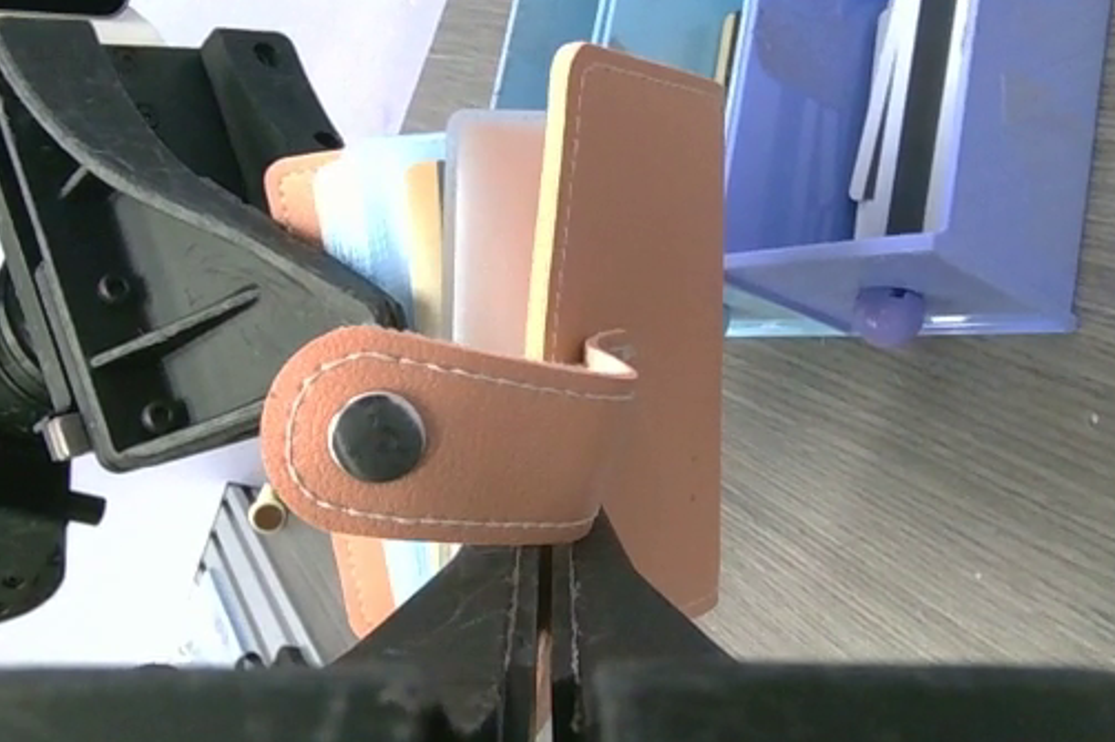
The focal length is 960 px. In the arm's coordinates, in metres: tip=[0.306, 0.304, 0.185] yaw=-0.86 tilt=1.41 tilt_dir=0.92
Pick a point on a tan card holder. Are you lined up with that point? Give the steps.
Tan card holder: pixel (566, 428)
Going straight down, the gripper lands at: (1068, 634)
Offset right in the picture ≈ 0.043 m (measured in the arm's xy plane; from this camera angle, the point appears left of the landing spot)
Offset up in the picture ≈ -0.008 m (measured in the arm's xy plane; from this camera angle, the point appears above the landing spot)
Picture right, in the arm's axes = (cos(yaw), sin(yaw)) = (cos(-0.86), sin(-0.86)) = (0.652, -0.758)
Picture up, in the arm's axes = (-sin(yaw), cos(yaw)) = (0.758, 0.652)
Move = offset right · picture right + offset up · picture up = 0.043 · (0.652, -0.758) + (-0.008) · (0.758, 0.652) = (0.022, -0.038) m
Goal = tip + move = (0.306, 0.304) + (0.022, -0.038) = (0.328, 0.266) m
Length of the move = √(0.022² + (-0.038)²) = 0.044 m
Lined up (within 0.02 m)? 0.044 ≥ 0.02, so no
